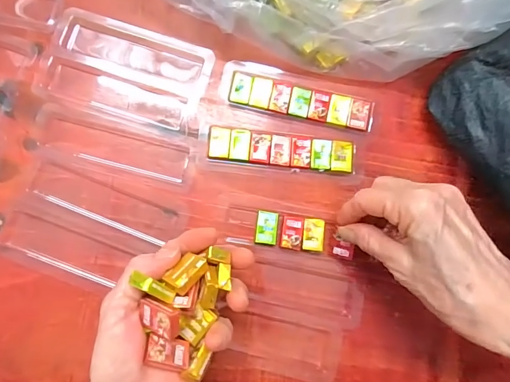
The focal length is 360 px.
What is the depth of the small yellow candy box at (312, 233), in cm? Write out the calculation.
Edges: (315, 218), (312, 251)
True size: about 2.7 cm
Size in pixels = sqrt((315 - 312)^2 + (251 - 218)^2) = 33 px
Depth = focal length * true size / size in pixels = 360 * 2.7 / 33 = 29.5 cm
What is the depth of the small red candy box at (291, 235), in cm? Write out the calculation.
Edges: (293, 216), (289, 249)
True size: about 2.7 cm
Size in pixels = sqrt((293 - 289)^2 + (249 - 216)^2) = 33 px
Depth = focal length * true size / size in pixels = 360 * 2.7 / 33 = 29.5 cm
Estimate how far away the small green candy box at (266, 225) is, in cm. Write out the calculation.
Edges: (268, 211), (264, 244)
True size: about 2.7 cm
Size in pixels = sqrt((268 - 264)^2 + (244 - 211)^2) = 33 px
Depth = focal length * true size / size in pixels = 360 * 2.7 / 33 = 29.5 cm
